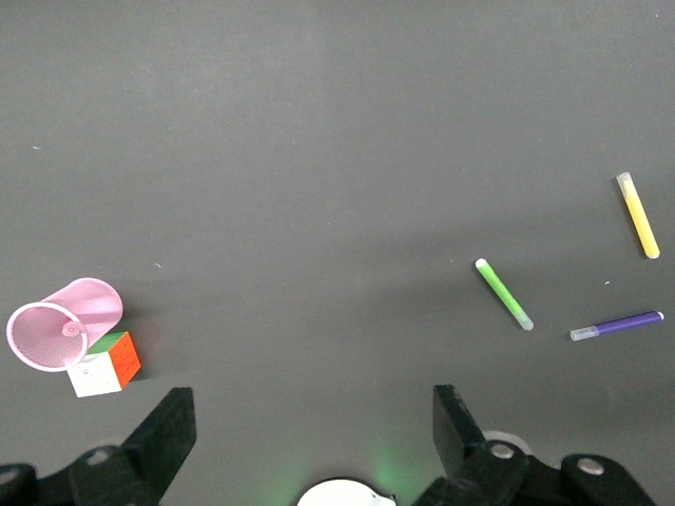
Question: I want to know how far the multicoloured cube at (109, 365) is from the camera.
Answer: 52.8 cm

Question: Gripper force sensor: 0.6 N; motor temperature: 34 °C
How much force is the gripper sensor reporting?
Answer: The gripper force sensor reports 0.6 N.

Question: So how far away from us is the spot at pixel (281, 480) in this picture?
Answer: 66.0 cm

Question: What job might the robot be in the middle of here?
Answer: It may be about to tidy up the scattered items, though nothing is in its grip yet, so the exact task isn't clear.

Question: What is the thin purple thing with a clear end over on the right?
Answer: It looks like a purple marker with a clear cap.

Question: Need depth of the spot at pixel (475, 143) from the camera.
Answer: 52.0 cm

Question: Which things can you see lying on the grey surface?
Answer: Three markers, a pink cup and a colourful cube.

